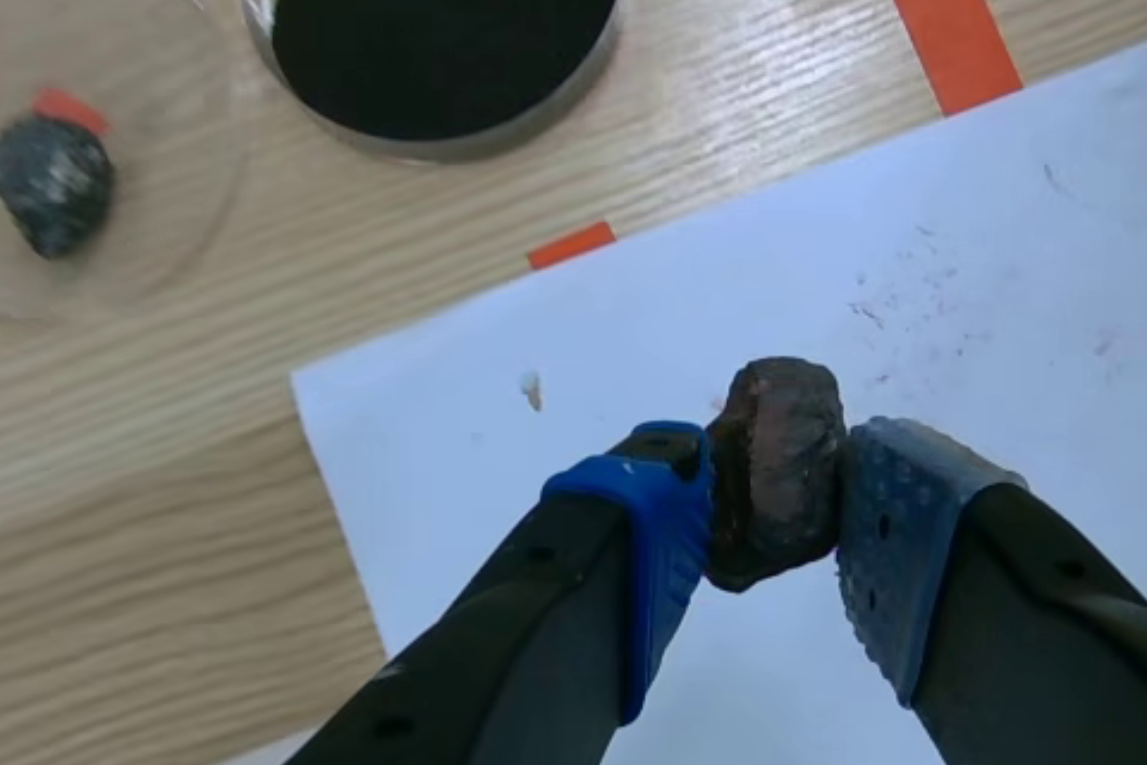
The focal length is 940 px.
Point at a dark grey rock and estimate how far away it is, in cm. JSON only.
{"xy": [48, 178], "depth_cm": 19.6}
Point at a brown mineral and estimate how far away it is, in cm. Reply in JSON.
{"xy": [780, 469], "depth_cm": 14.7}
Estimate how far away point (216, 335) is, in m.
0.209
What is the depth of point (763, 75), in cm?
21.0
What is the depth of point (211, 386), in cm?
20.9
